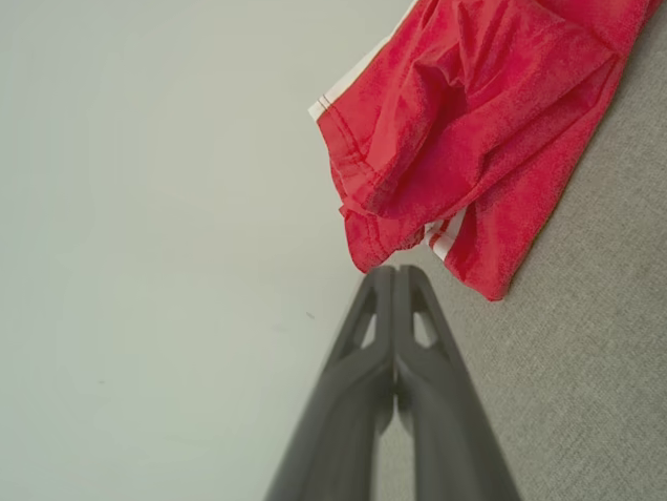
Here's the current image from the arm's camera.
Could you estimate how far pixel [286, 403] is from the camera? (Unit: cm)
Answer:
74.3
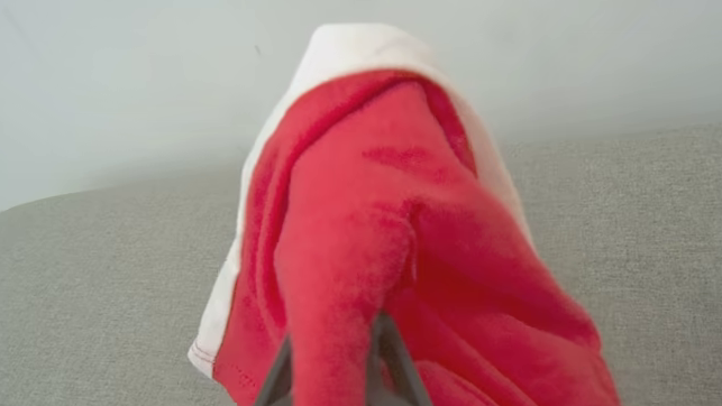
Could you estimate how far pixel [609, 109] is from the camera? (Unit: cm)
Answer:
43.2
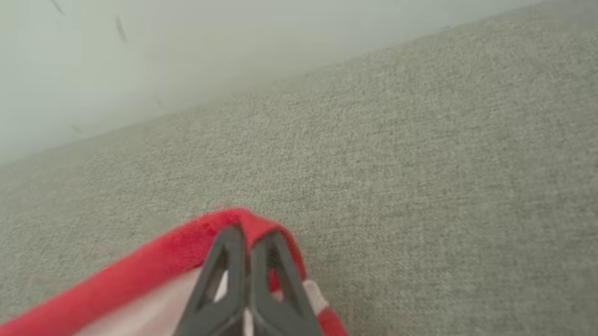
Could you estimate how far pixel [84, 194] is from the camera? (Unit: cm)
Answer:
24.3
